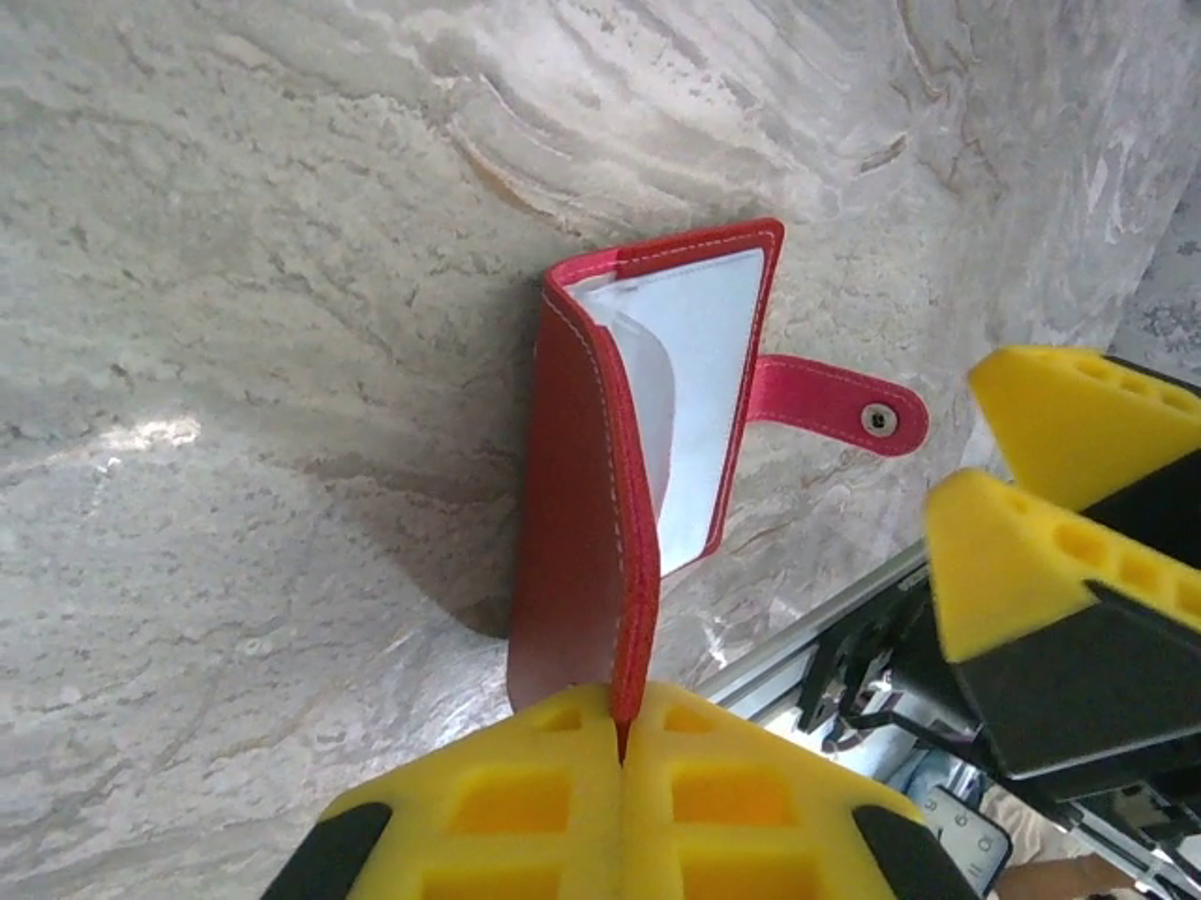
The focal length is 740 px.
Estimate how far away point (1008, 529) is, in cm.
15.3
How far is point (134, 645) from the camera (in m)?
0.117
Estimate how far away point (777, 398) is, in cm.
21.2
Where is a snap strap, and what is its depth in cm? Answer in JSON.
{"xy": [837, 398], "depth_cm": 20.1}
